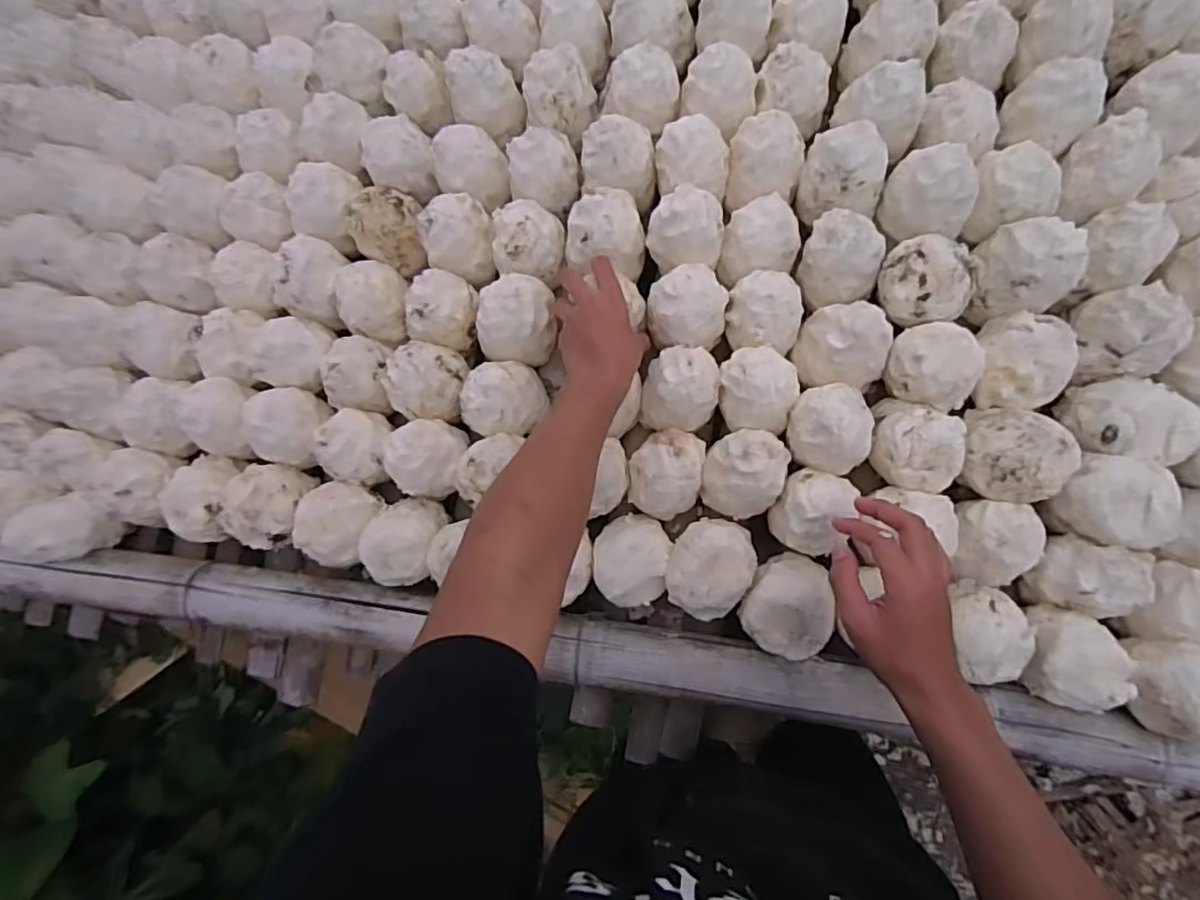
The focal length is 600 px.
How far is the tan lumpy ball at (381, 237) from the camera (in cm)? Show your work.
Edges: (400, 191), (401, 276)
Real span ≈ 10.0 cm
Apparent span = sqrt((401 - 400)^2 + (276 - 191)^2) = 85 px
Distance from the camera = focal length * real span / apparent span = 600 * 10.0 / 85 = 70.6 cm
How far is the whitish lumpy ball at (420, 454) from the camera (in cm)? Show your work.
Edges: (383, 444), (468, 444)
Real span ≈ 9.6 cm
Apparent span = 468 - 383 = 85 px
Distance from the camera = focal length * real span / apparent span = 600 * 9.6 / 85 = 67.8 cm
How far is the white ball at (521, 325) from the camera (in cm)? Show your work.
Edges: (515, 273), (515, 362)
Real span ≈ 10.1 cm
Apparent span = 362 - 273 = 89 px
Distance from the camera = focal length * real span / apparent span = 600 * 10.1 / 89 = 68.1 cm
